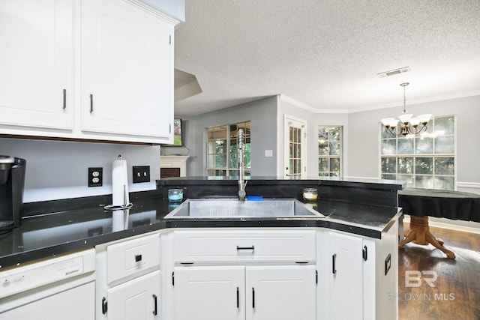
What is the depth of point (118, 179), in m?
1.36
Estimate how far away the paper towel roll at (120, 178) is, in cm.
135.3
